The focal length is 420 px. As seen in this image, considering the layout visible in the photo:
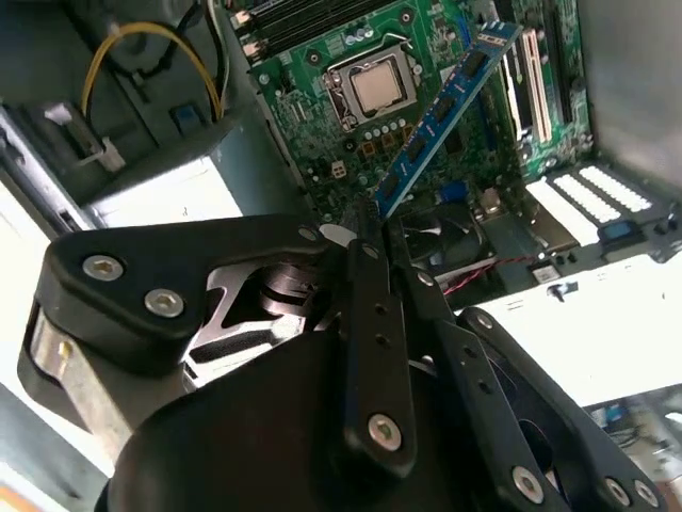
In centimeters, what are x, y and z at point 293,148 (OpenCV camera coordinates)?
(-4.0, -8.9, 36.5)

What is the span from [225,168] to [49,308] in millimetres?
176

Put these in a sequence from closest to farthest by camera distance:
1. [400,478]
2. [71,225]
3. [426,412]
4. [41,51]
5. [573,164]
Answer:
[400,478], [426,412], [71,225], [41,51], [573,164]

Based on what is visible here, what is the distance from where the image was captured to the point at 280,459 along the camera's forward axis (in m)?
0.063

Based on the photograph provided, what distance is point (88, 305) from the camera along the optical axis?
0.069m

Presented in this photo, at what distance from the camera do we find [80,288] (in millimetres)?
69

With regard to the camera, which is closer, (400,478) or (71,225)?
(400,478)

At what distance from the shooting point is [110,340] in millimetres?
71

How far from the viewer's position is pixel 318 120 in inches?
13.82

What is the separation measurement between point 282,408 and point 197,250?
0.040 meters

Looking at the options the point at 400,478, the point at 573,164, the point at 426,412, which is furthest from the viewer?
the point at 573,164

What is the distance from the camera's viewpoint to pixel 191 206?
0.236 metres

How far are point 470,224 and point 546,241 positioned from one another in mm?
53

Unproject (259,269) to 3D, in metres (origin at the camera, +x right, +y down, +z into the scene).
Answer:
(-0.021, 0.004, 0.110)

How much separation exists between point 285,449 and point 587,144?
386mm

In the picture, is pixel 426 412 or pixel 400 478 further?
pixel 426 412

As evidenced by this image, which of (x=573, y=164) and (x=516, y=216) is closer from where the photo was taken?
(x=516, y=216)

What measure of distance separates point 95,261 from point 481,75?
0.136 meters

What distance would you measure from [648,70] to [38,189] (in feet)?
1.186

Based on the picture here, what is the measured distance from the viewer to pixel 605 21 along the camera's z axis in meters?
0.284

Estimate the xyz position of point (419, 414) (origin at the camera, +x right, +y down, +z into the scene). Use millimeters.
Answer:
(15, 31, 81)

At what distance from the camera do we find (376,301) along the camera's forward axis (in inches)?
3.89

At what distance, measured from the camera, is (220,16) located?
0.314 meters
